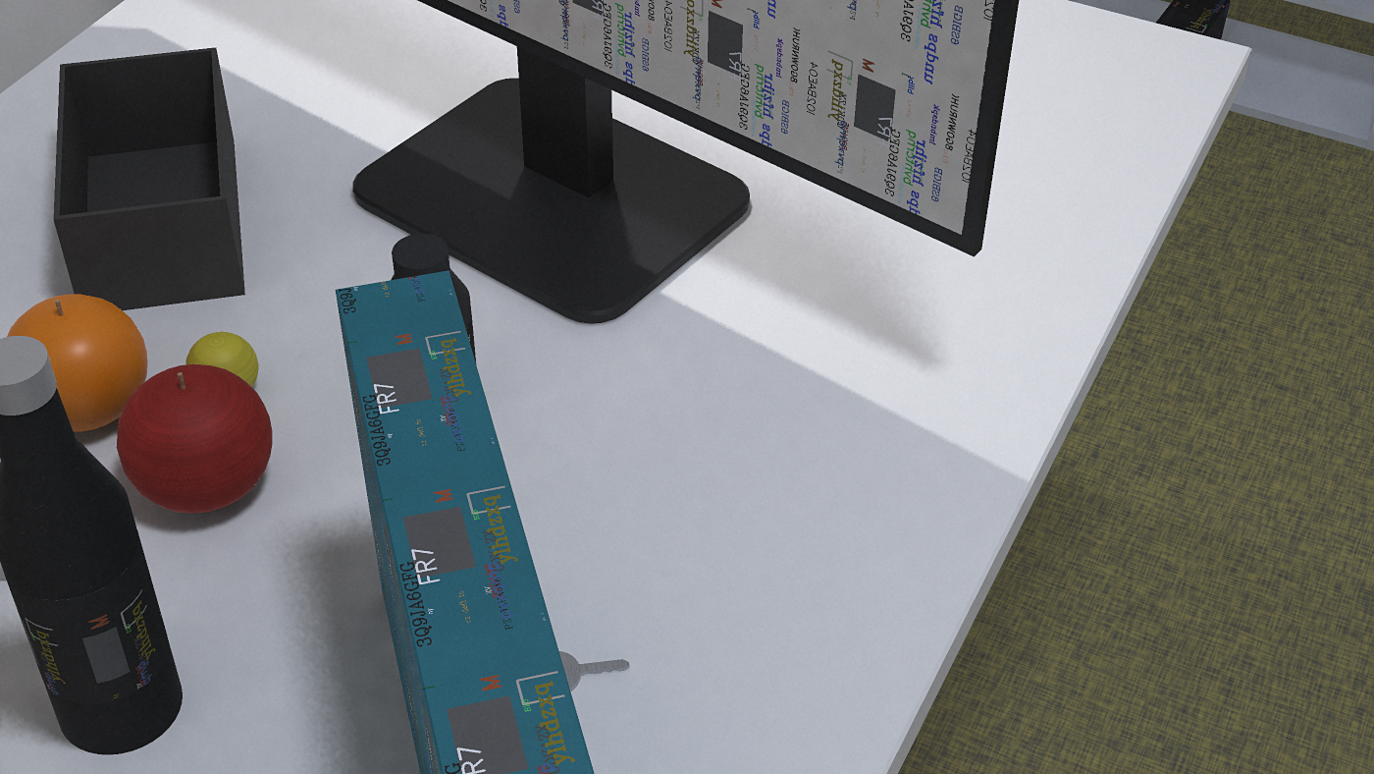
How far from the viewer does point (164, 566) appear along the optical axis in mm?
1001

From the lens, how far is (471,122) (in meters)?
1.275

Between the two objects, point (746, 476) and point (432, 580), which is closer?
point (432, 580)

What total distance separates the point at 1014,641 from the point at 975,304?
0.926 m

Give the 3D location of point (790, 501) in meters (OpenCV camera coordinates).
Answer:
(0.057, 0.063, 1.039)

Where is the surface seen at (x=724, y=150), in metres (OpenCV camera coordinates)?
(0.025, -0.158, 1.271)

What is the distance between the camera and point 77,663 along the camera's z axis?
2.839 feet

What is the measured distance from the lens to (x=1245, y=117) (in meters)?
2.706

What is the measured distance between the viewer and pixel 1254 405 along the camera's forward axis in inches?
89.64

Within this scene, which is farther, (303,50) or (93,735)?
(303,50)

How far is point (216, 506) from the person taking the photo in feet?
3.301

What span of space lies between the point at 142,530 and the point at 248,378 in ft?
0.356

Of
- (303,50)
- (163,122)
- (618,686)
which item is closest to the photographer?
(618,686)

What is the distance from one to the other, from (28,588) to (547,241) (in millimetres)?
444

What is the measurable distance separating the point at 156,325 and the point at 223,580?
0.214m

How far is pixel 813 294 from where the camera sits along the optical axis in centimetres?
116.5

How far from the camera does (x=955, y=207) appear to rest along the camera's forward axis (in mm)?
1007
